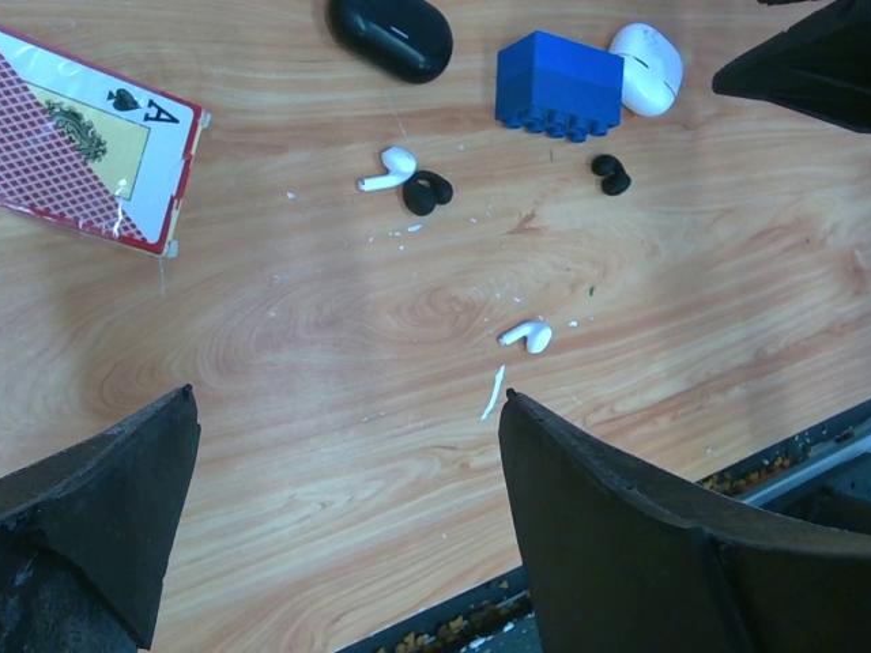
Quick one: lateral offset from the jaws to the black charging case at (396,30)? No need to be exact. Use a full sentence.
The lateral move that lines the hand up with the black charging case is 21 mm right.
How far are the tips of the gripper jaws from the white earbud at (400,163)? No need to be exact. Use a full sentence.
Distance from the claw tips to the white earbud at (400,163) is estimated at 182 mm.
If you want to line up with the black earbud at (429,191), is it a left or a right move? Use a full sentence.
Measured against the claw, the black earbud at (429,191) lies right.
Along the approach axis only, how far from the fingertips to the black charging case? No need to be exact. Use a full sentence.
Along where the gripper points, the separation between its tips and the black charging case is 207 mm.
Along the approach axis only, how far from the fingertips to the black earbud at (429,191)? No need to be exact. Use a full sentence.
To be level with the black earbud at (429,191), the gripper must still advance 169 mm.
